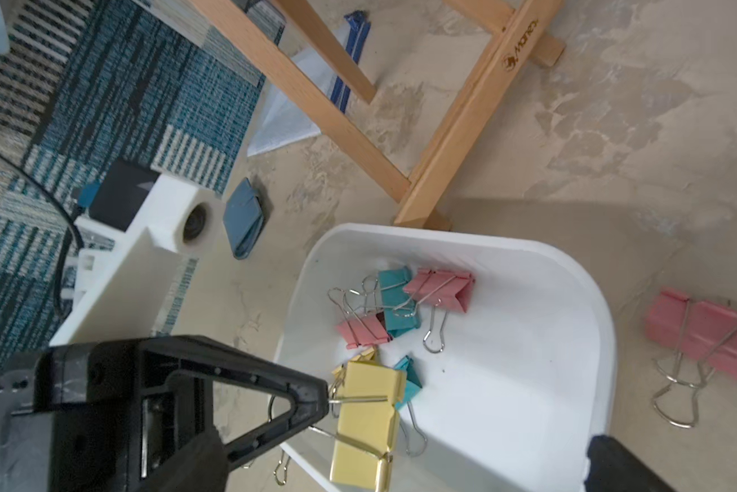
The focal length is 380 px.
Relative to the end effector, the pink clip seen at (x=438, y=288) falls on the right.
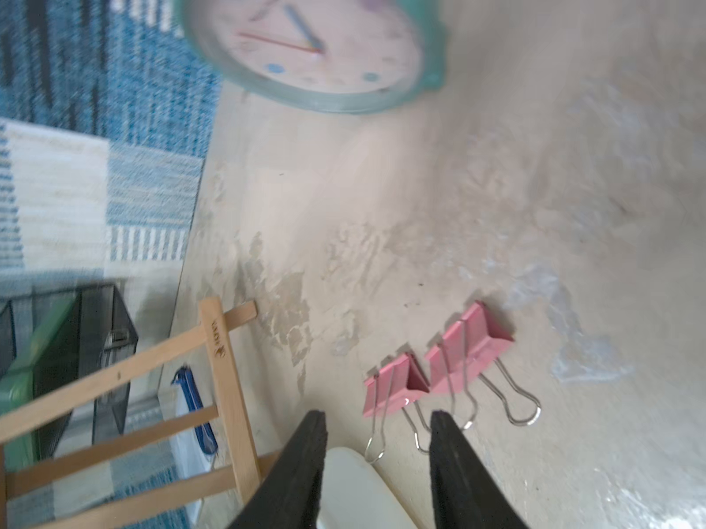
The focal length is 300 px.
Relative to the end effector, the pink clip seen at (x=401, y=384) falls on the right.
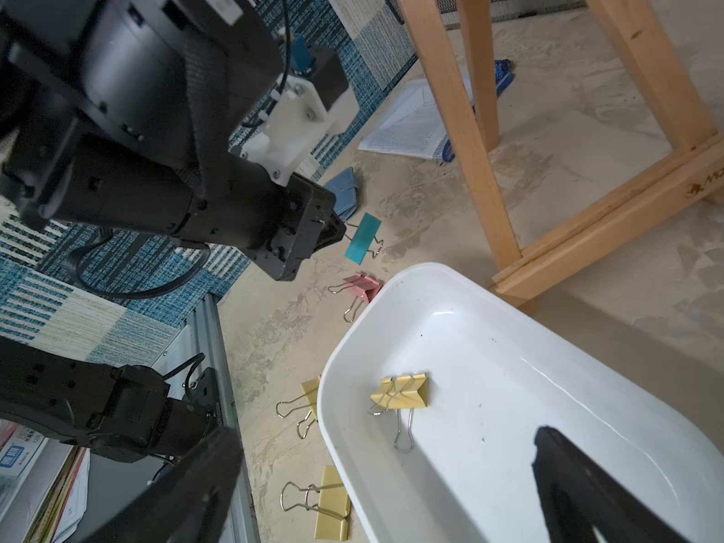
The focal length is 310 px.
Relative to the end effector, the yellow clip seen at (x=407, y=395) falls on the right.
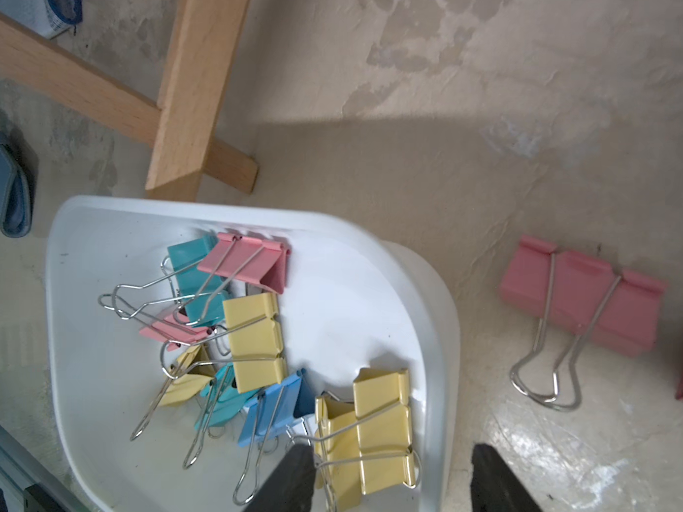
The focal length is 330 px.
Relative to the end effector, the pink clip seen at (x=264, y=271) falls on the left.
